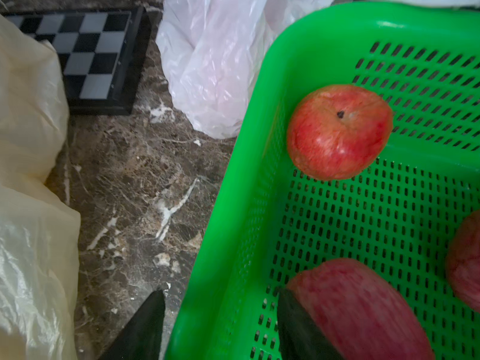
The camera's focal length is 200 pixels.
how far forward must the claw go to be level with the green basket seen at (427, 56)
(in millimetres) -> Around 103 mm
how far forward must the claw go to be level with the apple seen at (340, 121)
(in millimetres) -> Around 89 mm
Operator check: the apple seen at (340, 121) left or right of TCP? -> Right
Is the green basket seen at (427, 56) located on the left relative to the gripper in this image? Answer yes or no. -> No
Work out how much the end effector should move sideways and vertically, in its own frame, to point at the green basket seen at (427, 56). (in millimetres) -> Right: 141 mm / up: 100 mm
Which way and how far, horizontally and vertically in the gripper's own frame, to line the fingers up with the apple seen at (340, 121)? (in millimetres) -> Right: 84 mm / up: 61 mm
